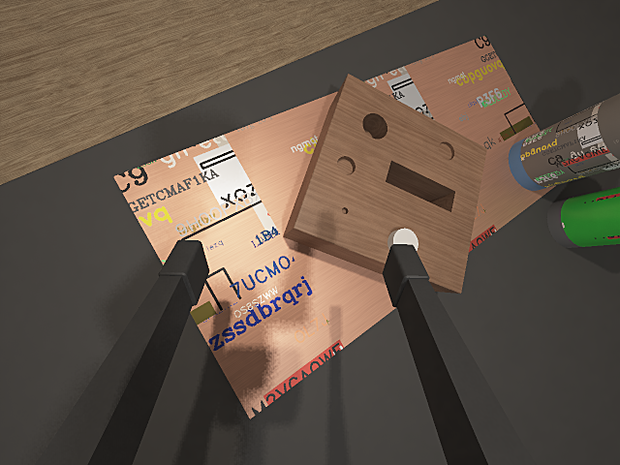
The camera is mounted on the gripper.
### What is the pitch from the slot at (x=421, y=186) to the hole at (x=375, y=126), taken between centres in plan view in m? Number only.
0.067

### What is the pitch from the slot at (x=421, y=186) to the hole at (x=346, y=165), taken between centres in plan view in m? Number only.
0.072

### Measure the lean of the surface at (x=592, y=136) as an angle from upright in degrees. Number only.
0

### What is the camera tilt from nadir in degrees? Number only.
18

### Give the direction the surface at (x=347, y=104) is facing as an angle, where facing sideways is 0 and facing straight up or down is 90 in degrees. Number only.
90

